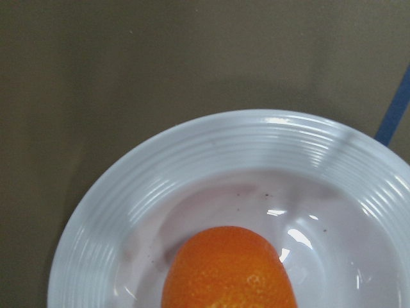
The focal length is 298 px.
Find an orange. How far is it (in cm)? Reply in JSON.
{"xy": [227, 270], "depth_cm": 13.5}
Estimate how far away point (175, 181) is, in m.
0.151
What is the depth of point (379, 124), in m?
0.182
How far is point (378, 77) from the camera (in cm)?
17.9
